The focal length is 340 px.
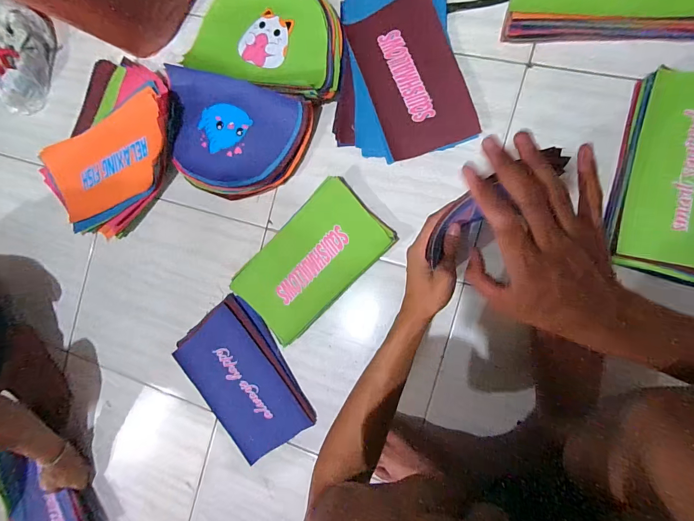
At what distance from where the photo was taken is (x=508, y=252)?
0.906ft

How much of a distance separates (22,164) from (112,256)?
0.409m

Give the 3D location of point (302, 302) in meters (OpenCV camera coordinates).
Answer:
(-0.086, 0.081, 0.657)

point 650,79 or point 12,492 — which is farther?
point 12,492

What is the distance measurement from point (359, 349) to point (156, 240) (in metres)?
0.522

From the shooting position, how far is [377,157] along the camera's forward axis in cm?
64.1

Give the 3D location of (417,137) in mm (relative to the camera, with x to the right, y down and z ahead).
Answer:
(129, -226, 625)

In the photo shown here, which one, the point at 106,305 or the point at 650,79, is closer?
the point at 650,79

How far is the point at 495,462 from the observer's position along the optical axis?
0.560m

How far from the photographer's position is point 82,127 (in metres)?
0.769

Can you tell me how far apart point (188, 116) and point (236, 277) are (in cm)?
33.6

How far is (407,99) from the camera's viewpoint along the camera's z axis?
628 mm

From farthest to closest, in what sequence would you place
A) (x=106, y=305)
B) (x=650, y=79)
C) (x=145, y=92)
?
(x=106, y=305) → (x=145, y=92) → (x=650, y=79)

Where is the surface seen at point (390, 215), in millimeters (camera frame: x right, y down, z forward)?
(83, -84, 640)

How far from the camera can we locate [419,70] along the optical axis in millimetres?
629

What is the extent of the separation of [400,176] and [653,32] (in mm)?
439

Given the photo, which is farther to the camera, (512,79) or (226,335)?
(226,335)

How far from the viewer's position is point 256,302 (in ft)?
2.163

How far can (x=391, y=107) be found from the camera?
63.2 centimetres

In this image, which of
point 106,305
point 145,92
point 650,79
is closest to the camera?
point 650,79

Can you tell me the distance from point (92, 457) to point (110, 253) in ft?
1.538

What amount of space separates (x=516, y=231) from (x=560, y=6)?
0.540m

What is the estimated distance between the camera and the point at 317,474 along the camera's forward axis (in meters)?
0.428
